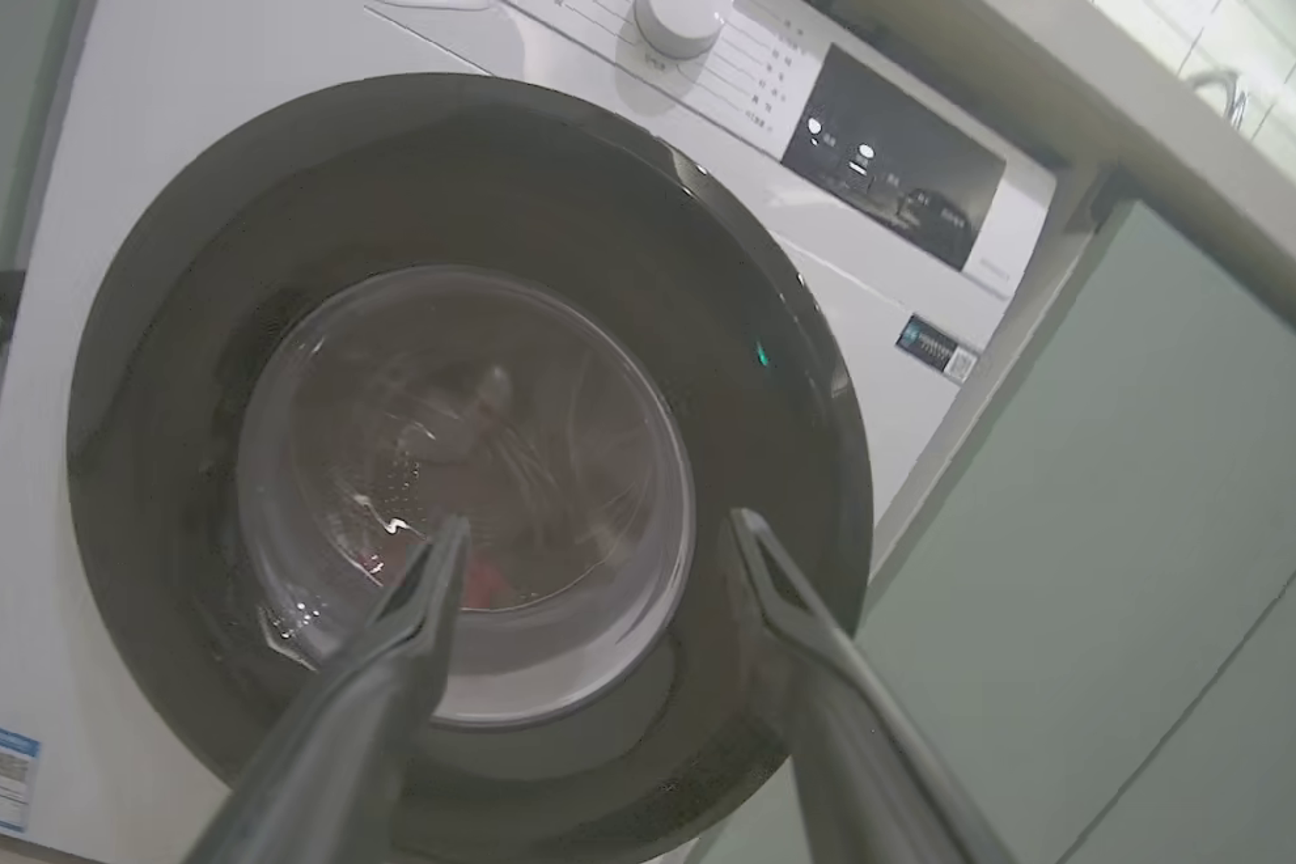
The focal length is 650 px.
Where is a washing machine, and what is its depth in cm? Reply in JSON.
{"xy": [542, 266], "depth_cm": 39.1}
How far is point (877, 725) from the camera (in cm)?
6.8
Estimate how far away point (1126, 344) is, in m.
0.503
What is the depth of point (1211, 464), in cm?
56.6
